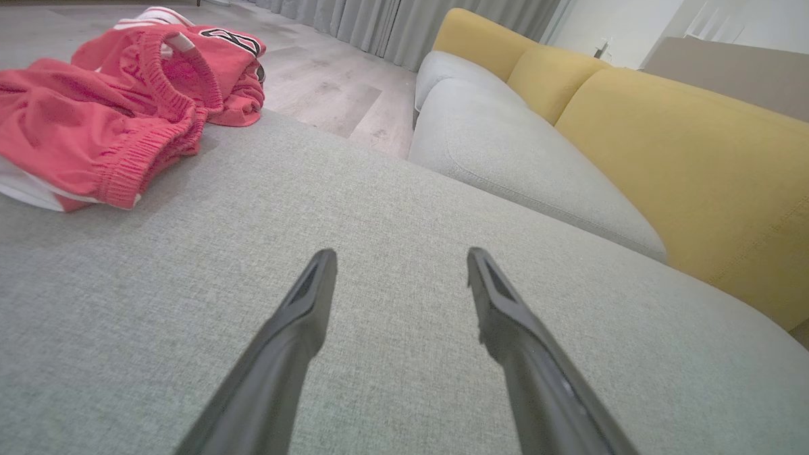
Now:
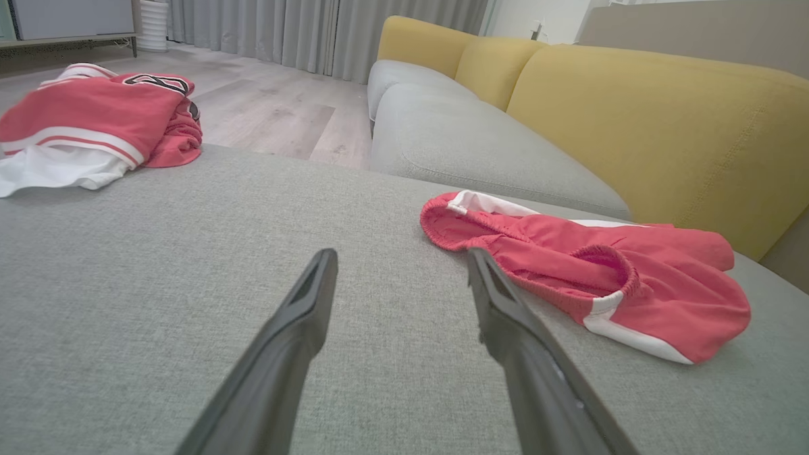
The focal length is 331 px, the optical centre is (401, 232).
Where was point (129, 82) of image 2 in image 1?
[205, 34]
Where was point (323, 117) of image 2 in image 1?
[369, 98]
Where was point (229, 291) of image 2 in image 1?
[280, 264]
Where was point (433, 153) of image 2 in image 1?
[479, 157]
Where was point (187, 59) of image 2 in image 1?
[247, 17]
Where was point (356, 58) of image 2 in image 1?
[411, 44]
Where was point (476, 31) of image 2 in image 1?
[538, 38]
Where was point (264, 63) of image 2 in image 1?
[319, 33]
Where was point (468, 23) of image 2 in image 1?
[532, 28]
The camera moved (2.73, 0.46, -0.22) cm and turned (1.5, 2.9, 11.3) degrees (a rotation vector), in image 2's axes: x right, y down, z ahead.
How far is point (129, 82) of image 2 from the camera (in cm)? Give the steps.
Match in image 1: (205, 34)
Lens distortion: too large to triangulate
Depth by eye ~ 32.4 cm
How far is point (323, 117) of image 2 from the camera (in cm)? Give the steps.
Match in image 1: (369, 98)
Lens distortion: small
Corrected for the turn = (369, 98) rotated by (-1.5, -2.9, -11.3) degrees = (328, 117)
Parallax in x = 328 - 323 = 5 px, too small to triangulate
Depth by eye ~ 199.7 cm
